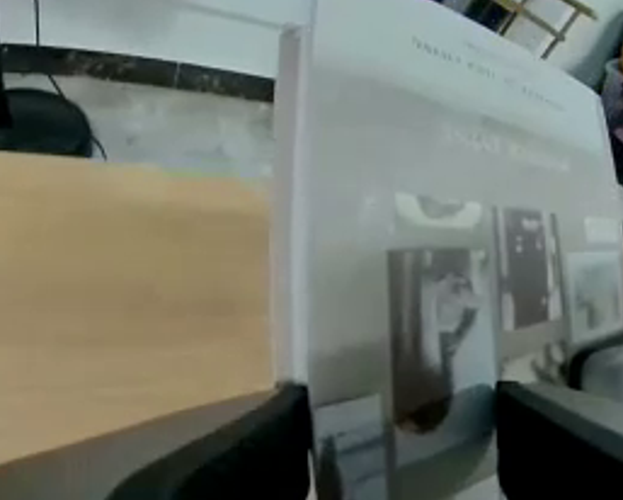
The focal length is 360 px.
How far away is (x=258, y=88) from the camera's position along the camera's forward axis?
1.120m

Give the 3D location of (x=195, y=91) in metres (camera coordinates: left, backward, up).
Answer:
(0.376, -1.081, 0.481)

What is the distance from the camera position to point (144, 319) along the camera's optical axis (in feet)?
0.809

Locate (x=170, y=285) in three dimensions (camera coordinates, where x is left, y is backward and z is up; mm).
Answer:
(102, -267, -26)

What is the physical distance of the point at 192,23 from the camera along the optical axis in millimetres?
895

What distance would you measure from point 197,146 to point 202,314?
31.91 inches

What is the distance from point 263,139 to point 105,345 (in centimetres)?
92.6

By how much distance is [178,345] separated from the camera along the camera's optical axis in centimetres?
24.4

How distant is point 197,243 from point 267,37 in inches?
36.00

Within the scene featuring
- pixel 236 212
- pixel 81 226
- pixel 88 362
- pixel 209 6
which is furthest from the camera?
pixel 209 6

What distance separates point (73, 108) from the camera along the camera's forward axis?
2.718ft

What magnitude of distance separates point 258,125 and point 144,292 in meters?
0.938

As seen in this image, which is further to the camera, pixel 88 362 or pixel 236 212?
pixel 236 212

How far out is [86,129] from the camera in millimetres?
815

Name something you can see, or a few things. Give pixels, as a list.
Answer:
- book [459,229]

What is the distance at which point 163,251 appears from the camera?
28.0cm

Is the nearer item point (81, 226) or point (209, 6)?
point (81, 226)

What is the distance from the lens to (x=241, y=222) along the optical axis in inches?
12.67
